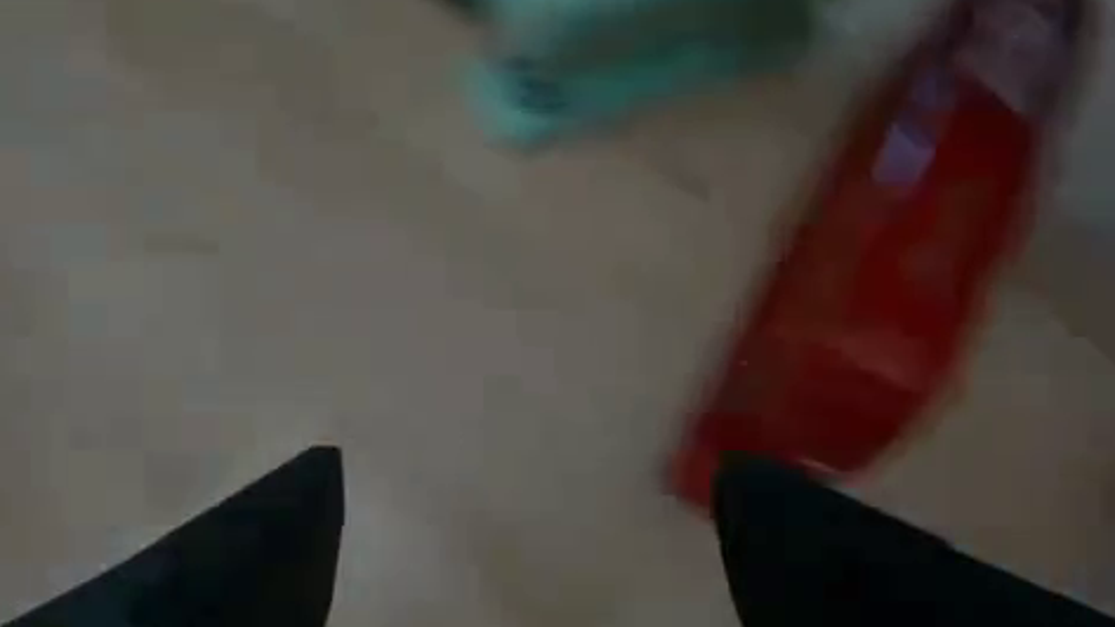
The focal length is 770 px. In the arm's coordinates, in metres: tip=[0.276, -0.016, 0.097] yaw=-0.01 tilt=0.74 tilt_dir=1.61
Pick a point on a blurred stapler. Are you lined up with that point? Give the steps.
Blurred stapler: pixel (894, 253)
Going straight down, the gripper lands at: (508, 557)
Gap right in the picture ≈ 0.077 m
Gap up in the picture ≈ 0.052 m
Picture right, in the arm's axes = (cos(yaw), sin(yaw)) = (cos(-0.01), sin(-0.01)) = (1.000, -0.010)
Picture up, in the arm's axes = (-sin(yaw), cos(yaw)) = (0.010, 1.000)
Move = gap right · picture right + gap up · picture up = 0.077 · (1.000, -0.010) + 0.052 · (0.010, 1.000) = (0.078, 0.051) m
Goal = tip + move = (0.276, -0.016) + (0.078, 0.051) = (0.354, 0.035) m
Length of the move = √(0.078² + 0.051²) = 0.093 m
Lined up (within 0.02 m)? 0.093 ≥ 0.02, so no
